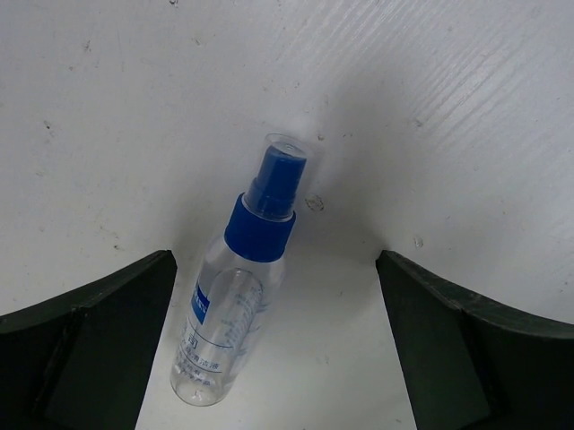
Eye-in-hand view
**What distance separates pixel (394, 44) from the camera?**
107 mm

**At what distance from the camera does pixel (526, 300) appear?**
151 mm

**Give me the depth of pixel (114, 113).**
126 mm

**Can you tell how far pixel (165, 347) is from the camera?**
189 mm

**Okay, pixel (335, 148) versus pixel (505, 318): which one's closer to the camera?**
Pixel (505, 318)

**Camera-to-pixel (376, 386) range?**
189 mm

